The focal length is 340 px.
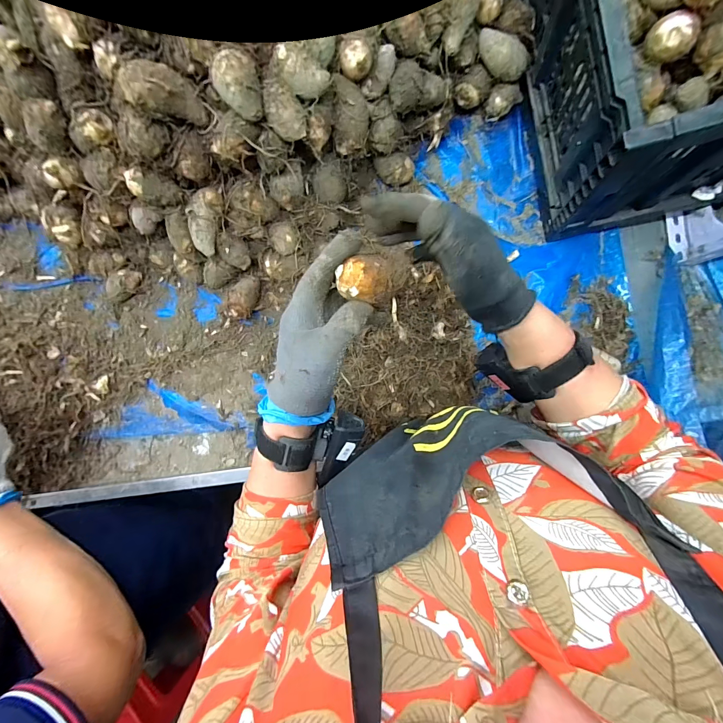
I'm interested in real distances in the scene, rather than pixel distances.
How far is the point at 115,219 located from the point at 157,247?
0.06 meters

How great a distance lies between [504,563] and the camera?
0.640 feet

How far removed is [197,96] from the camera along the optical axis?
34.8 cm

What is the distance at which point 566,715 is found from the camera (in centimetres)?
14.4

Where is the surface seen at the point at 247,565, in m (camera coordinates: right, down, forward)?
(-0.104, 0.185, 0.307)

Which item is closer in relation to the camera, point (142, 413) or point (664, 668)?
point (664, 668)

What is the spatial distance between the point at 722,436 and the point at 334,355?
61.3 centimetres

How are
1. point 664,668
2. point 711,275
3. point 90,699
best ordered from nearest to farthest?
point 664,668, point 90,699, point 711,275

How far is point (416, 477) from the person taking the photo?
0.26 meters

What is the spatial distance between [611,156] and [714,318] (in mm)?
337

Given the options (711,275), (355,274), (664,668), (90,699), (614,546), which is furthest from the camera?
(711,275)

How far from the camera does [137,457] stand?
0.52 metres

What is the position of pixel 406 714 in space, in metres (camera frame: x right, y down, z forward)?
(0.020, 0.160, 0.153)

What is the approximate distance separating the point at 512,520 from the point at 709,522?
12.3 cm

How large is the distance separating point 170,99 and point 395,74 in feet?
0.84

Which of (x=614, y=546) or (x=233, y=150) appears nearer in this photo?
(x=614, y=546)

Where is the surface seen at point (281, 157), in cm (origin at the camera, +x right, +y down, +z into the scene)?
(-9.1, -23.3, 38.6)

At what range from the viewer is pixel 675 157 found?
31.8 centimetres

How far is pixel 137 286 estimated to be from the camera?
20.36 inches

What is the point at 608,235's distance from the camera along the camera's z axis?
484mm

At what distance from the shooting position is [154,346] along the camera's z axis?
52.4 cm

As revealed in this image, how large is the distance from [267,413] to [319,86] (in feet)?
1.10

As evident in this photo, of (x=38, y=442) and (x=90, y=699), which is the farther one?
(x=38, y=442)
